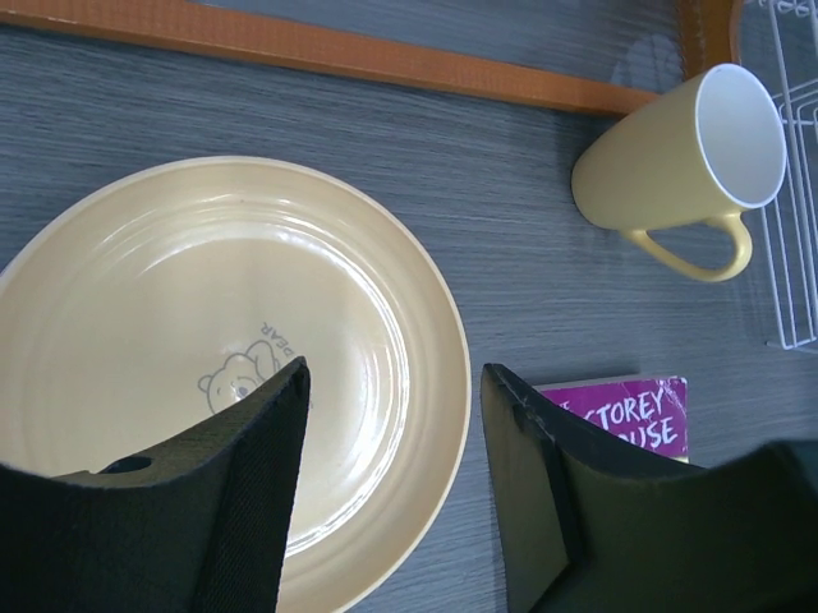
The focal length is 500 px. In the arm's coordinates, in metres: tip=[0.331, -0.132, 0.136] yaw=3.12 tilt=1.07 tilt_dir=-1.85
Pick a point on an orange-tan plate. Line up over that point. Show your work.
Orange-tan plate: pixel (177, 286)
Where the gripper would land: (300, 374)
Gap right in the picture ≈ -0.061 m
Gap up in the picture ≈ 0.038 m
Picture right, in the arm's axes = (cos(yaw), sin(yaw)) = (cos(3.12), sin(3.12)) = (-1.000, 0.022)
Picture up, in the arm's axes = (-sin(yaw), cos(yaw)) = (-0.022, -1.000)
Move = gap right · picture right + gap up · picture up = -0.061 · (-1.000, 0.022) + 0.038 · (-0.022, -1.000) = (0.060, -0.039) m
Target = tip + move = (0.331, -0.132) + (0.060, -0.039) = (0.391, -0.171) m
Distance to move = √(0.060² + (-0.039)²) = 0.072 m
Lined up before the move (within 0.02 m)? 0.072 ≥ 0.02, so no
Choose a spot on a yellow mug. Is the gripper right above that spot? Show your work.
Yellow mug: pixel (697, 156)
Where the gripper would land: (300, 374)
Gap right in the picture ≈ 0.177 m
Gap up in the picture ≈ 0.111 m
Picture right, in the arm's axes = (cos(yaw), sin(yaw)) = (cos(3.12), sin(3.12)) = (-1.000, 0.022)
Picture up, in the arm's axes = (-sin(yaw), cos(yaw)) = (-0.022, -1.000)
Move = gap right · picture right + gap up · picture up = 0.177 · (-1.000, 0.022) + 0.111 · (-0.022, -1.000) = (-0.179, -0.107) m
Target = tip + move = (0.331, -0.132) + (-0.179, -0.107) = (0.152, -0.239) m
Distance to move = √((-0.179)² + (-0.107)²) = 0.209 m
Lined up (within 0.02 m)? 0.209 ≥ 0.02, so no
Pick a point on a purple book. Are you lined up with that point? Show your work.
Purple book: pixel (643, 409)
Where the gripper would land: (300, 374)
Gap right in the picture ≈ 0.219 m
Gap up in the picture ≈ -0.023 m
Picture right, in the arm's axes = (cos(yaw), sin(yaw)) = (cos(3.12), sin(3.12)) = (-1.000, 0.022)
Picture up, in the arm's axes = (-sin(yaw), cos(yaw)) = (-0.022, -1.000)
Move = gap right · picture right + gap up · picture up = 0.219 · (-1.000, 0.022) + (-0.023) · (-0.022, -1.000) = (-0.218, 0.028) m
Target = tip + move = (0.331, -0.132) + (-0.218, 0.028) = (0.113, -0.104) m
Distance to move = √((-0.218)² + 0.028²) = 0.220 m
Lined up (within 0.02 m)? 0.220 ≥ 0.02, so no
